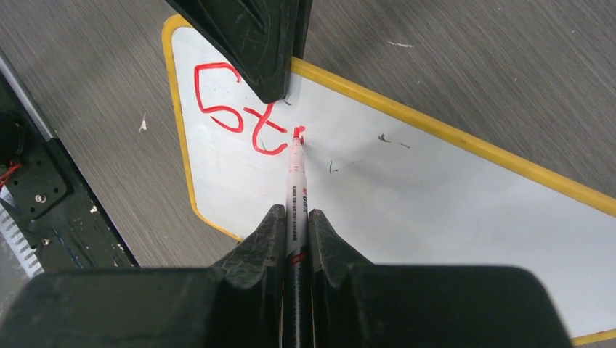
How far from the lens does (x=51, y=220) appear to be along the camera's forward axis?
37.4cm

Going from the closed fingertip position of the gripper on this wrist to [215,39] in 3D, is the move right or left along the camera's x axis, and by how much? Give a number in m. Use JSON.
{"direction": "left", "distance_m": 0.036}

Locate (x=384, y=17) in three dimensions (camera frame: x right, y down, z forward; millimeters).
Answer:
(82, -162, 316)

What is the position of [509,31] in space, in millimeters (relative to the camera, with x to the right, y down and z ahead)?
(197, -141, 298)

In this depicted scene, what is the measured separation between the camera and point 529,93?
296 millimetres

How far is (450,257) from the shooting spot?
0.644ft

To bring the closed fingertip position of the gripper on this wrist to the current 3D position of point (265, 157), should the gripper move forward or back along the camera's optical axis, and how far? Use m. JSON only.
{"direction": "forward", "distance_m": 0.053}

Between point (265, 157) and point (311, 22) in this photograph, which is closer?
point (265, 157)

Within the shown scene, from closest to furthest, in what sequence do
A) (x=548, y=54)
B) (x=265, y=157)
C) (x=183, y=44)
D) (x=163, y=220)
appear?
(x=183, y=44)
(x=265, y=157)
(x=548, y=54)
(x=163, y=220)

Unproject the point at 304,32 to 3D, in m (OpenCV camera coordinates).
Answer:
(0.000, -0.069, 0.148)

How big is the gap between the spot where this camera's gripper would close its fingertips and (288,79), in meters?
0.07

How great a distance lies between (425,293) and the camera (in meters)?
0.03

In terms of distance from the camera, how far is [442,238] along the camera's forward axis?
18.8 centimetres

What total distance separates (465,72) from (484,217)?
7.79 inches

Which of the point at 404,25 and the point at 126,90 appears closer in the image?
the point at 404,25

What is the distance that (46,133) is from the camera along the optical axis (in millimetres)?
377

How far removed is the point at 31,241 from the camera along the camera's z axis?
14.86 inches

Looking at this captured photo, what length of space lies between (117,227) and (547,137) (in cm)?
46.4

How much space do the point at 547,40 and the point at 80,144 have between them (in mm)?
510

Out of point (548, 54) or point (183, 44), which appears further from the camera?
point (548, 54)

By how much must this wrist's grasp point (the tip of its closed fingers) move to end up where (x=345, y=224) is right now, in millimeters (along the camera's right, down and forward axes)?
(32, 14, 69)

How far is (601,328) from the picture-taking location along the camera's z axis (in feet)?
0.61

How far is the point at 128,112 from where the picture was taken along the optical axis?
1.184ft

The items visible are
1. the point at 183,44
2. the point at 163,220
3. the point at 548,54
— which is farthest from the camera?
the point at 163,220

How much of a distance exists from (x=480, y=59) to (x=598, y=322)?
23.3 centimetres

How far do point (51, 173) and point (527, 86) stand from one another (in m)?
0.52
